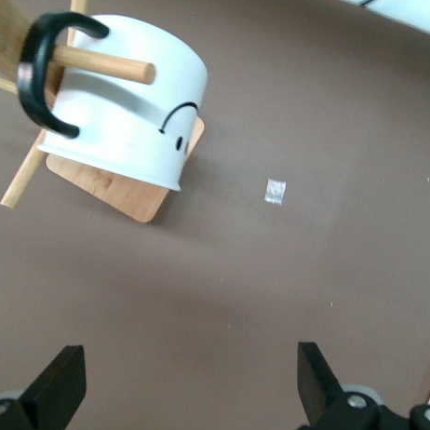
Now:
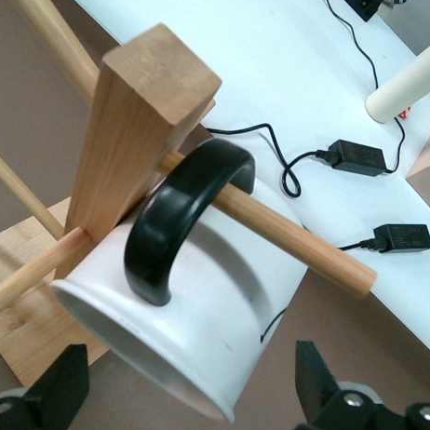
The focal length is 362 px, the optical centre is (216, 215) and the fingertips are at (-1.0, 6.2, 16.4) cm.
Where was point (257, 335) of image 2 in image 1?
[154, 130]
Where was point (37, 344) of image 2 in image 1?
[127, 190]
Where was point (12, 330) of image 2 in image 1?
[107, 187]
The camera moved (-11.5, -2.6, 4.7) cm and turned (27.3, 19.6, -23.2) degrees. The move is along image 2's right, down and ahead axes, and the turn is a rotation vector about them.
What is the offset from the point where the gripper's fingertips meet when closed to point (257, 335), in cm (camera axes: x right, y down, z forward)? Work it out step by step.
Same point in image 1: (154, 130)
Lens distortion: small
Corrected for the turn = (154, 130) rotated by (-27.3, -19.6, 23.2) degrees = (24, 256)
Disparity in x = 24 − 257 = -233 px
Pixels from centre = 24 − 216 = -192 px
Depth = (focal length × move right − pixels from centre × move ahead) ÷ disparity = (362 × (-11.5) − (-192) × 4.7) ÷ (-233) = (-4163 − (-902.4)) ÷ (-233) = -3260.6 ÷ (-233) = 14.0 cm
Right of the camera = (x − centre x) × depth ÷ focal length = (257 − 216) × 14.0 ÷ 362 = 1.6 cm
Down from the camera = (y − centre y) × depth ÷ focal length = (335 − 215) × 14.0 ÷ 362 = 4.6 cm
From the fingertips = (right, down, depth) − fingertips = (1.6, 4.6, 14.0) − (-1.0, 6.2, 16.4) = (2.6, -1.6, -2.4) cm
Would the fingertips close on that exact spot? maybe
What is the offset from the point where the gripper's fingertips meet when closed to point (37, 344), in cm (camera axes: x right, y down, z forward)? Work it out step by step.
Same point in image 1: (127, 190)
Lens distortion: small
Corrected for the turn = (127, 190) rotated by (-27.3, -19.6, 23.2) degrees = (-50, 306)
Disparity in x = -50 − 37 = -87 px
Pixels from centre = -50 − 216 = -266 px
Depth = (focal length × move right − pixels from centre × move ahead) ÷ disparity = (362 × (-11.5) − (-266) × 4.7) ÷ (-87) = (-4163 − (-1250.2)) ÷ (-87) = -2912.8 ÷ (-87) = 33.5 cm
Right of the camera ≈ -16.8 cm
Down from the camera ≈ 12.1 cm
From the fingertips = (right, down, depth) − fingertips = (-16.8, 12.1, 33.5) − (-1.0, 6.2, 16.4) = (-15.8, 5.9, 17.1) cm
Would the fingertips close on that exact spot? no
